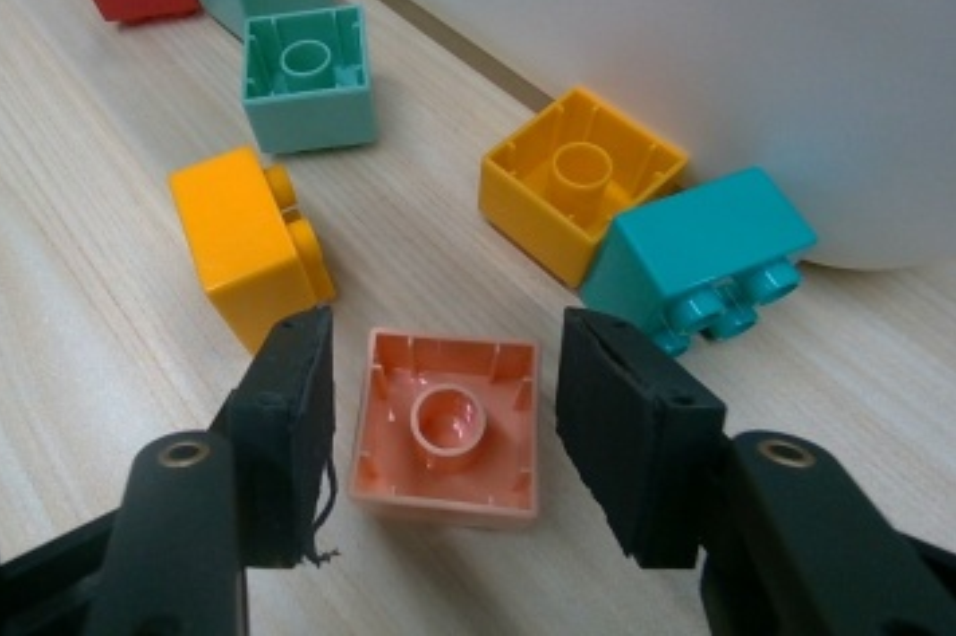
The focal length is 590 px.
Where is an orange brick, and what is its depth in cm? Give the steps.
Location: (245, 248)
Edges: (198, 269), (305, 220)
Size in the image = √((305 - 198)² + (269 - 220)²) = 118 px
Real size ≈ 2.3 cm
Depth = focal length · real size / size in the image = 590 · 2.3 / 118 = 11.5 cm
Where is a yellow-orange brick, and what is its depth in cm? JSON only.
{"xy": [581, 181], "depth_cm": 13.4}
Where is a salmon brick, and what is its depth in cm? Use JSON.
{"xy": [447, 436], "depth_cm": 9.8}
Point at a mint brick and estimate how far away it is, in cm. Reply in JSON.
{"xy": [304, 81], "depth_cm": 14.7}
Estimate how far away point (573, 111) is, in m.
0.136
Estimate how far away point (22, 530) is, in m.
0.121
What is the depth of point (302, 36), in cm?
15.6
